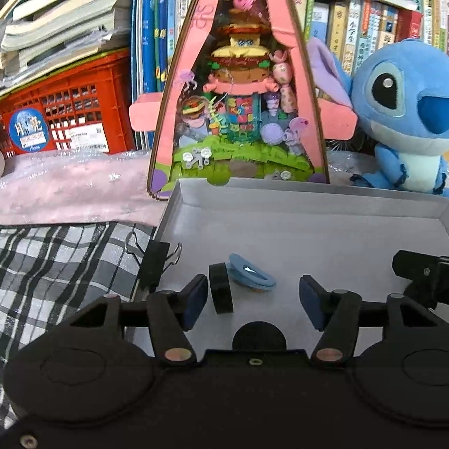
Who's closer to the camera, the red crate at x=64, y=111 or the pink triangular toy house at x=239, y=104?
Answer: the pink triangular toy house
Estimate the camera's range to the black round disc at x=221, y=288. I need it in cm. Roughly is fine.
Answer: around 15cm
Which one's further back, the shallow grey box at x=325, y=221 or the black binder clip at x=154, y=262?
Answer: the shallow grey box
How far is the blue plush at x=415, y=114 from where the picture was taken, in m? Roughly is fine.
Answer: around 0.18m
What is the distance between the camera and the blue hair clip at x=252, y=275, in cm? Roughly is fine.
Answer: around 18cm
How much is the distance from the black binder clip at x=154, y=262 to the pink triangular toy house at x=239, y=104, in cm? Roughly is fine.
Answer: around 15cm
